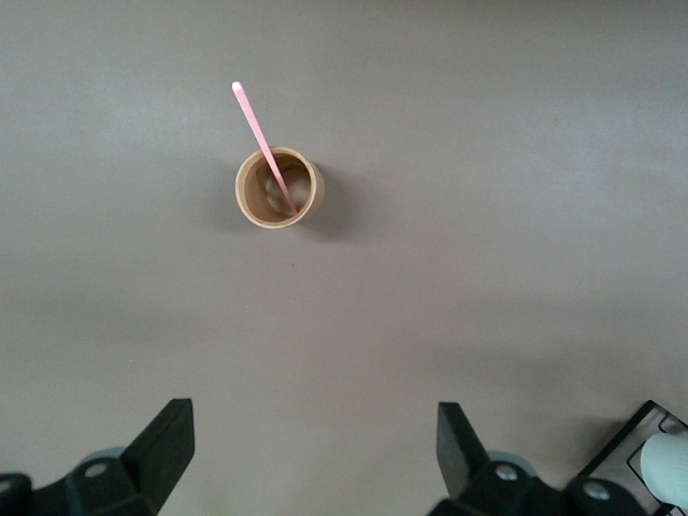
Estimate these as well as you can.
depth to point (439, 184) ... 537 mm
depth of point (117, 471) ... 107 mm
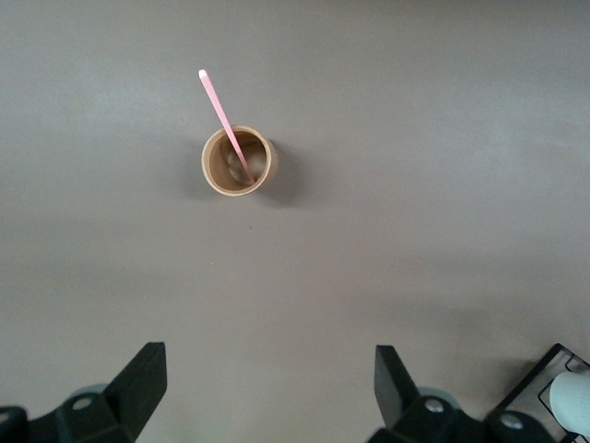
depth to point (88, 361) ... 605 mm
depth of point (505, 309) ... 573 mm
